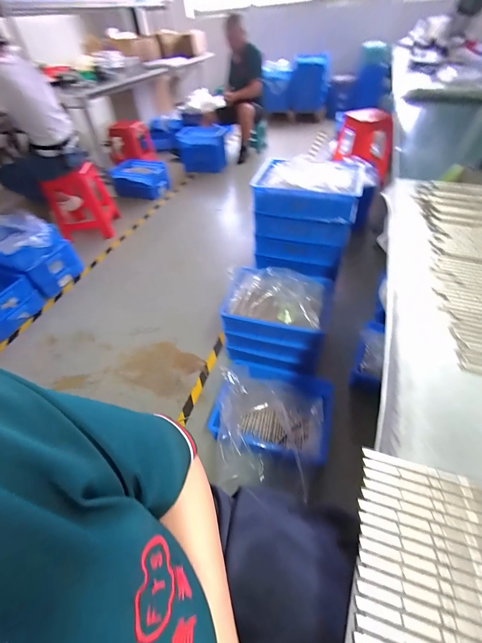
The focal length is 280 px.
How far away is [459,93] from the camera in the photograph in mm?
1250

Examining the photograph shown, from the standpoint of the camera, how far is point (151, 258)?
6.505ft

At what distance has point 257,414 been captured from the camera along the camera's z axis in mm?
1086

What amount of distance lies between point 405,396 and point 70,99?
2.733 meters

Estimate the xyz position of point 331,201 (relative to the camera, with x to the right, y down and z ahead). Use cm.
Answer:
(33.6, -44.7, 102.9)

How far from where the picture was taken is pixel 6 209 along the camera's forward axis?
1.855 metres

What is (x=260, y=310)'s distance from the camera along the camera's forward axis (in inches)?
42.48

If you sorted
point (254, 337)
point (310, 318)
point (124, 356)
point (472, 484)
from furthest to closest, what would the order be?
1. point (124, 356)
2. point (254, 337)
3. point (310, 318)
4. point (472, 484)

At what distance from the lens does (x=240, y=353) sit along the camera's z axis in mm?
1211

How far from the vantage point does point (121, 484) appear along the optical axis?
186 mm

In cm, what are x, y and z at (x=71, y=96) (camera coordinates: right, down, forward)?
(-120.8, -160.0, 196.0)

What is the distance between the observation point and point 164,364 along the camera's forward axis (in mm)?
1294

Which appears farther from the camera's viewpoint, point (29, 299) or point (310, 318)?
point (29, 299)

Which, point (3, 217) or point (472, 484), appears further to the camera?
point (3, 217)

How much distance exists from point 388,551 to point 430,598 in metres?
0.037

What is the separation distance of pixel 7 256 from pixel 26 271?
100 millimetres

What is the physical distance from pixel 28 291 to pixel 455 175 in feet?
6.017

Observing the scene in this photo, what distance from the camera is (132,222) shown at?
7.109 ft

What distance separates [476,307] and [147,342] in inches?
50.36

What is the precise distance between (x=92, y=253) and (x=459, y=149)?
2189 mm

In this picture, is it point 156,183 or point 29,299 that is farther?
point 156,183

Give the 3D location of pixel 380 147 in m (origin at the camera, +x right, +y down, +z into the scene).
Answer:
(1.136, -1.415, 2.239)

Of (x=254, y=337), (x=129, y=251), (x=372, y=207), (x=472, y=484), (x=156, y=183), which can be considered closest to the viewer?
(x=472, y=484)
